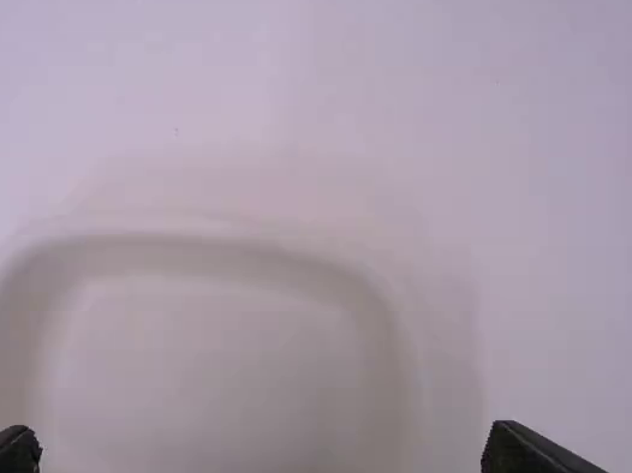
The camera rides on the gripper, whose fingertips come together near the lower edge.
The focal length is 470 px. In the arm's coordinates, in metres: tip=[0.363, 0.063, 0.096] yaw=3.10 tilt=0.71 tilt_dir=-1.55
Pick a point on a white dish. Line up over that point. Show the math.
White dish: pixel (201, 369)
Where the gripper would land: (280, 421)
Gap right in the image ~ -0.037 m
Gap up in the image ~ 0.024 m
Image right, in the arm's axes = (cos(yaw), sin(yaw)) = (cos(3.10), sin(3.10)) = (-0.999, 0.042)
Image up, in the arm's axes = (-sin(yaw), cos(yaw)) = (-0.042, -0.999)
Move = gap right * image right + gap up * image up = -0.037 * (-0.999, 0.042) + 0.024 * (-0.042, -0.999) = (0.036, -0.026) m
New position = tip + move = (0.363, 0.063) + (0.036, -0.026) = (0.399, 0.037) m
Length of the move = sqrt(0.036**2 + (-0.026)**2) = 0.044 m
Lined up to begin with (within 0.02 m)? 0.044 >= 0.02, so no
